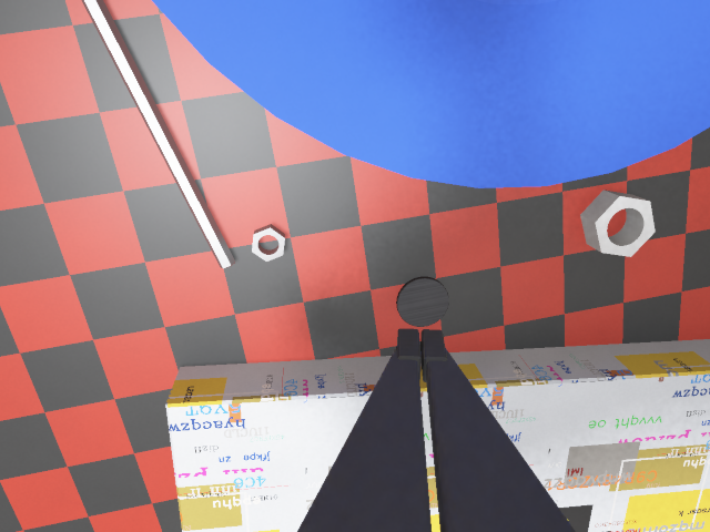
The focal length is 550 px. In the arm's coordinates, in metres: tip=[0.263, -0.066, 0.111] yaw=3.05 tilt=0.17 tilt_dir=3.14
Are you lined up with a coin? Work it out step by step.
Coin: pixel (422, 302)
Going straight down, the gripper lands at: (404, 308)
Offset right in the picture ≈ 0.006 m
Offset up in the picture ≈ 0.003 m
Picture right, in the arm's axes = (cos(yaw), sin(yaw)) = (cos(3.05), sin(3.05)) = (-0.996, 0.091)
Picture up, in the arm's axes = (-sin(yaw), cos(yaw)) = (-0.091, -0.996)
Move = offset right × picture right + offset up × picture up = 0.006 × (-0.996, 0.091) + 0.003 × (-0.091, -0.996) = (-0.006, -0.002) m
New position = tip + move = (0.263, -0.066) + (-0.006, -0.002) = (0.257, -0.068) m
Distance to move = √((-0.006)² + (-0.002)²) = 0.006 m
Lined up (within 0.02 m)? 0.006 < 0.02, so yes
